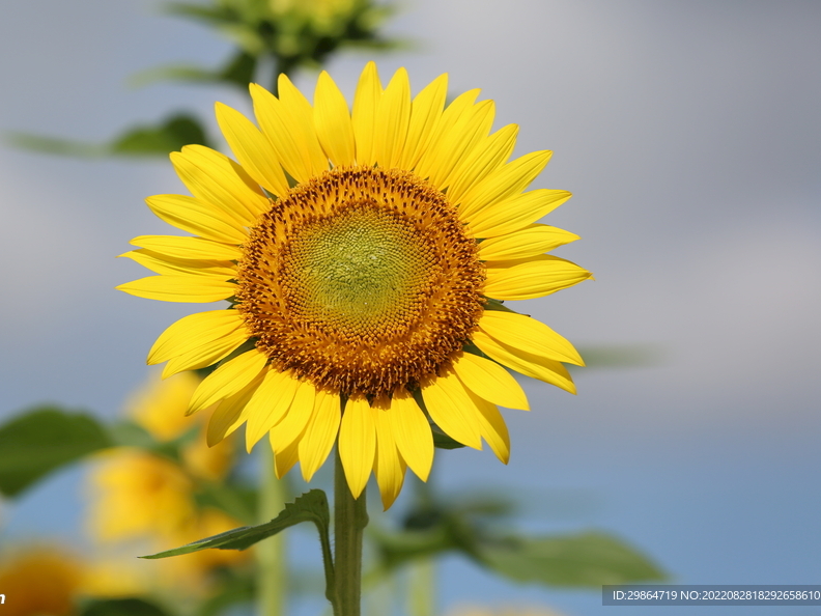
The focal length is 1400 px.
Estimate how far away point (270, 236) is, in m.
0.534
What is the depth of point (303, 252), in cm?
53.2
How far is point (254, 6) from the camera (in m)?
0.866
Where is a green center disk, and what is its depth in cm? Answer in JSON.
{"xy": [358, 271], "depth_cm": 52.8}
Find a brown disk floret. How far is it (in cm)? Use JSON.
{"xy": [362, 281], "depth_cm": 52.6}
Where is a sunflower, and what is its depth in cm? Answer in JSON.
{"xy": [361, 276], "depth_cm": 52.7}
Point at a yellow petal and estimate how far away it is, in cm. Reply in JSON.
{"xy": [180, 289], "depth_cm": 52.4}
